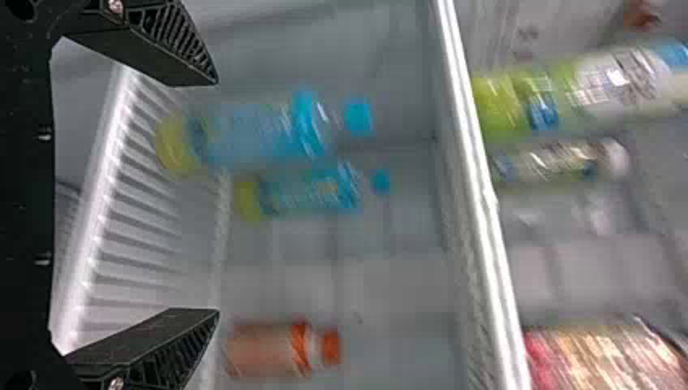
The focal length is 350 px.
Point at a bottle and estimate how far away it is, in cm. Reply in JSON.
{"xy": [236, 137], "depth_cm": 31.6}
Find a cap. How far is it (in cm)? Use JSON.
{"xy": [357, 109], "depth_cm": 31.6}
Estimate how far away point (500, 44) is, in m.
0.406
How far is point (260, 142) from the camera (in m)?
0.313
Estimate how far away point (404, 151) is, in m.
0.615
